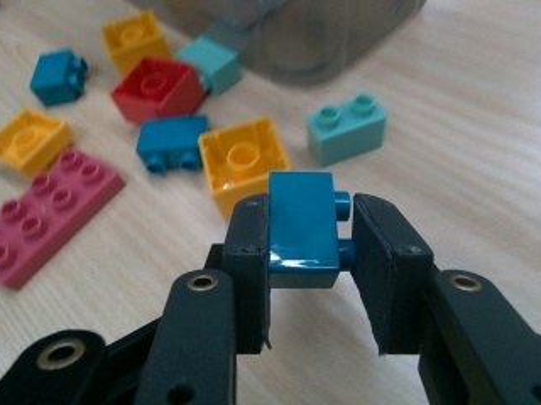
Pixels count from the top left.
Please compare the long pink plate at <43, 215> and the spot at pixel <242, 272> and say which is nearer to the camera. The spot at pixel <242, 272>
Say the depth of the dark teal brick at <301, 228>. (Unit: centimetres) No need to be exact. 9cm
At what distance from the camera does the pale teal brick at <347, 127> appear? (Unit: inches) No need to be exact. 6in
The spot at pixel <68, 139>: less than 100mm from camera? No
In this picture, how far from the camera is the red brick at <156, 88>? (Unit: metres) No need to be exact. 0.19m
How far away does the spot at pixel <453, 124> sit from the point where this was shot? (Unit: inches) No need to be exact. 7in
